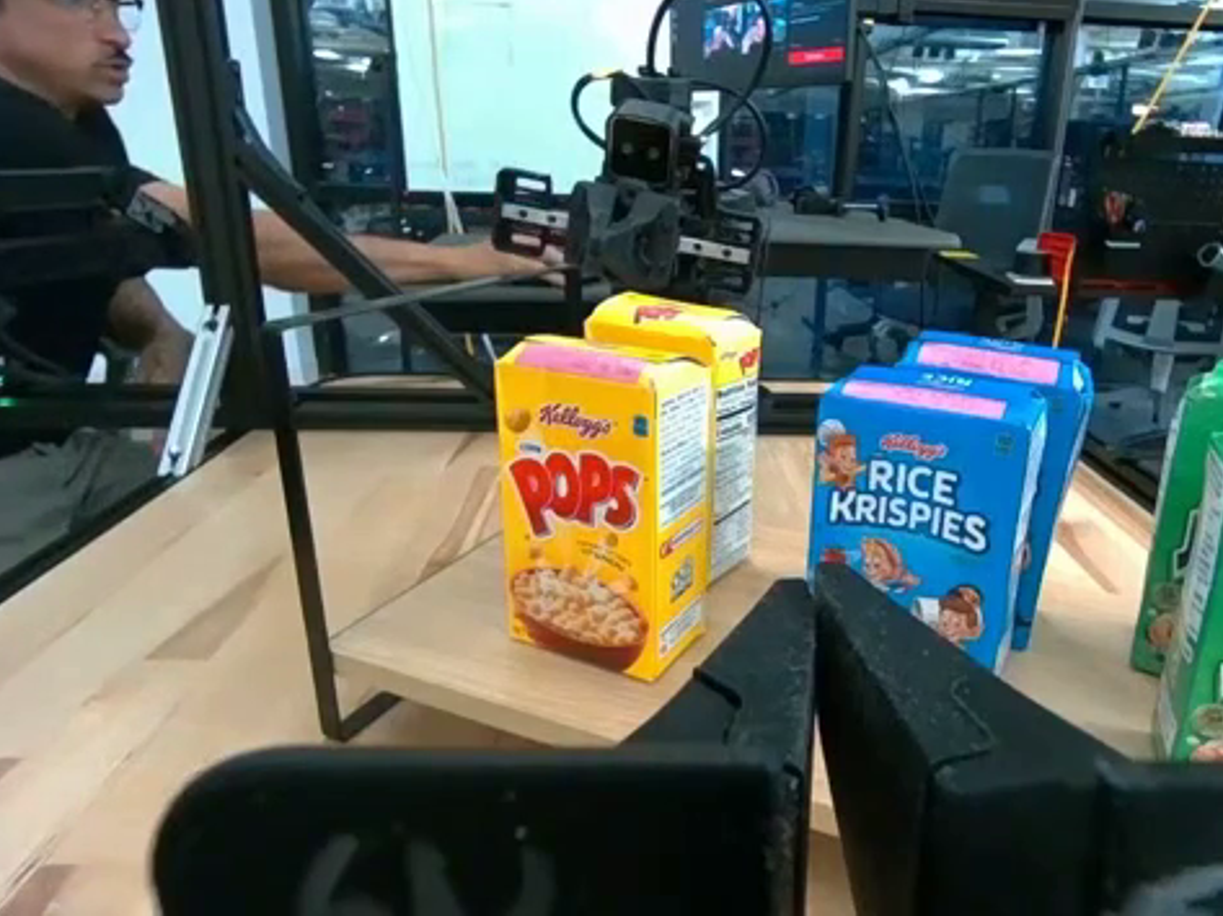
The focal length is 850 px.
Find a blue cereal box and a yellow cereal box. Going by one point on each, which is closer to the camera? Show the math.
Blue cereal box: pixel (932, 436), depth ≈ 27.0 cm
Yellow cereal box: pixel (603, 407), depth ≈ 30.4 cm
Comparison: 27.0 < 30.4
Answer: blue cereal box
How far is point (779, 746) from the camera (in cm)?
6.1
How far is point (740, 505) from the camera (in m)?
0.41
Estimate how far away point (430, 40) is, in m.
3.46
